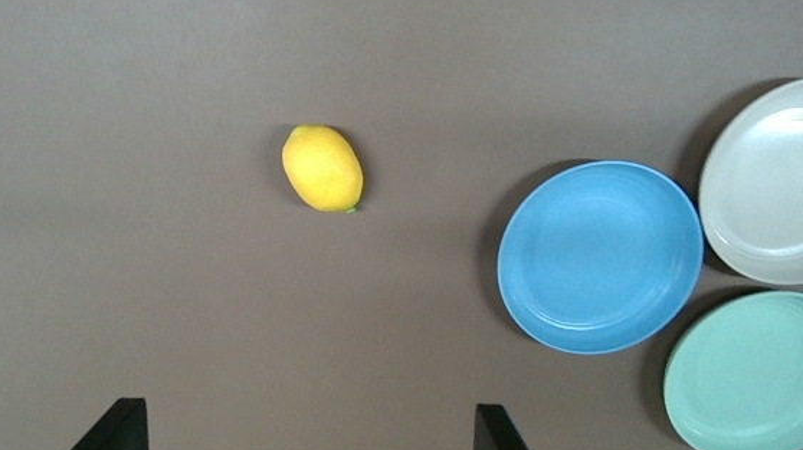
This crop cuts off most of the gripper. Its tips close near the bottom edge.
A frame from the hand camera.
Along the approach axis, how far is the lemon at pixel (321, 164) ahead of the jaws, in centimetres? Estimated 32.9 centimetres.
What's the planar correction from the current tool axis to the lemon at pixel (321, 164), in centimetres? Shift 1.2 centimetres to the left and 8.2 centimetres up.
